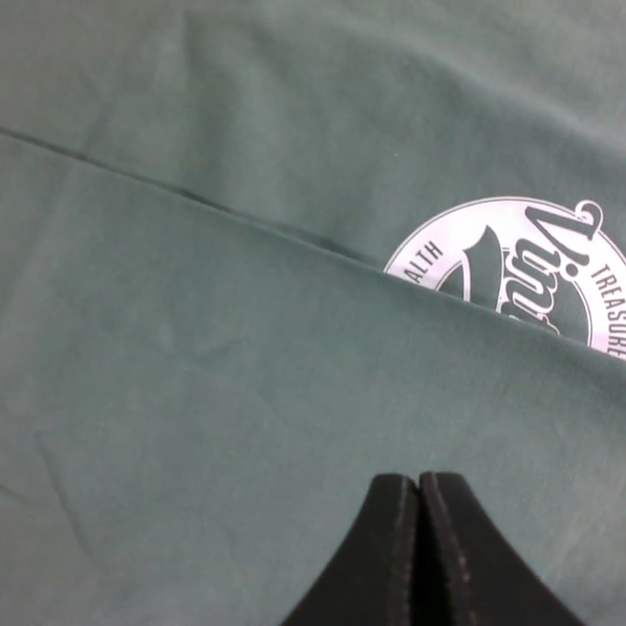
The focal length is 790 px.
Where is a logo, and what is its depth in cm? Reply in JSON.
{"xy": [515, 253], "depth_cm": 24.3}
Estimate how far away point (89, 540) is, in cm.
23.4
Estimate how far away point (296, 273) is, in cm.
24.5
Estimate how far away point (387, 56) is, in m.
0.258
